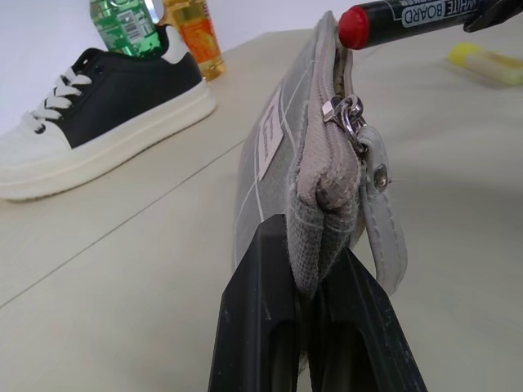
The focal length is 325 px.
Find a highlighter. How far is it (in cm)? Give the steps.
Location: (486, 65)
Opposite edges: (483, 75), (491, 51)
Apparent span = √((491 − 483)² + (75 − 51)²) = 25 px
Real span ≈ 2.4 cm
Distance from the camera = focal length × real span / apparent span = 325 × 2.4 / 25 = 31.2 cm
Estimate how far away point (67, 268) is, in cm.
23.0
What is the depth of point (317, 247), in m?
0.061
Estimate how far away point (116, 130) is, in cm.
34.0
